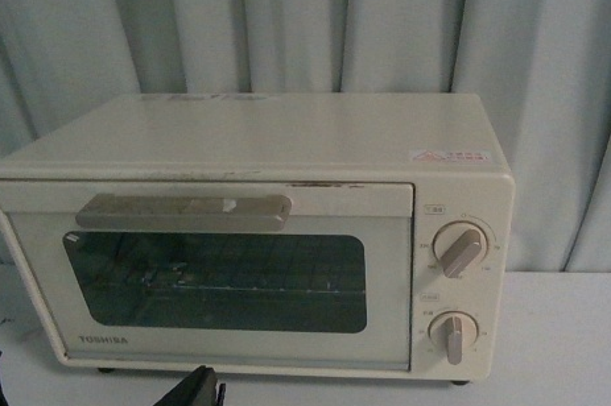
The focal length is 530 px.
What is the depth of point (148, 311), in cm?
41.1
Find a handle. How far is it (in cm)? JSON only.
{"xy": [114, 212], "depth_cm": 33.1}
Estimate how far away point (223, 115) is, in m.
0.441
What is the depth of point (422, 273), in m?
0.366
